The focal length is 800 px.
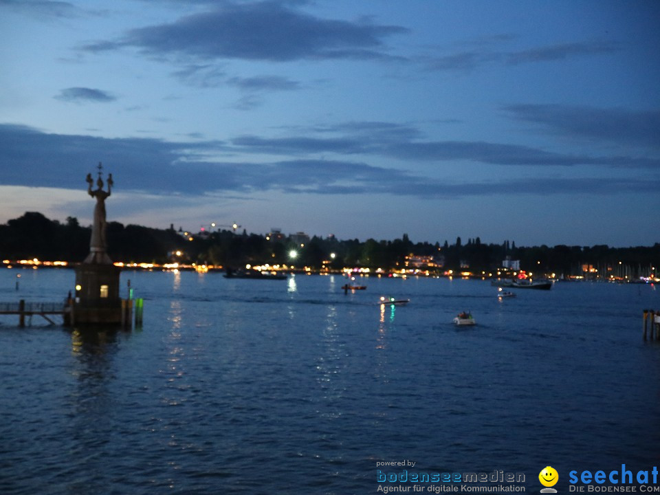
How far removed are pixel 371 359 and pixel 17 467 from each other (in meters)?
30.2

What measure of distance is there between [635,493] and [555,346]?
4199 cm

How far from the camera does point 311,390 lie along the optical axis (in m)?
38.7

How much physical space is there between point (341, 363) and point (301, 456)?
75.6ft

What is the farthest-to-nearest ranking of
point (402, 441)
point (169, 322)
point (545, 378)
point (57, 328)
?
1. point (169, 322)
2. point (57, 328)
3. point (545, 378)
4. point (402, 441)

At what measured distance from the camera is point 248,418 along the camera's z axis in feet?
104

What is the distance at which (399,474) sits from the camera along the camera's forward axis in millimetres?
25085

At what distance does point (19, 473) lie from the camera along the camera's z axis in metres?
23.5

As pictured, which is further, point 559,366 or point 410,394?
point 559,366

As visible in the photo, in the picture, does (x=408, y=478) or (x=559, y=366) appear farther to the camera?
(x=559, y=366)

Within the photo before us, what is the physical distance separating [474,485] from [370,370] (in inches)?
871

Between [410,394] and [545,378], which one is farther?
[545,378]

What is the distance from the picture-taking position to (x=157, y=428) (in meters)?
29.4

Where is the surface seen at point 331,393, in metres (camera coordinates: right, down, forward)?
(0.05, 6.92, 37.91)

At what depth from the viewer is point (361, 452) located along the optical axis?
27.2 meters

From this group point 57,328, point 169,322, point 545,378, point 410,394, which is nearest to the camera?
point 410,394

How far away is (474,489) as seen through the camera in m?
24.1

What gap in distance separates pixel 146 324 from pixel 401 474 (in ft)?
168

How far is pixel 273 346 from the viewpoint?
57549 millimetres

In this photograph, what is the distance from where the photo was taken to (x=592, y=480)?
25.3 metres

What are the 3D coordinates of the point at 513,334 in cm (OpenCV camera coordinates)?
(1738, 822, 7575)

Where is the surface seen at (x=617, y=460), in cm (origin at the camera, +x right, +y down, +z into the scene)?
(983, 727, 2741)

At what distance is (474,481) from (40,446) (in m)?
14.1
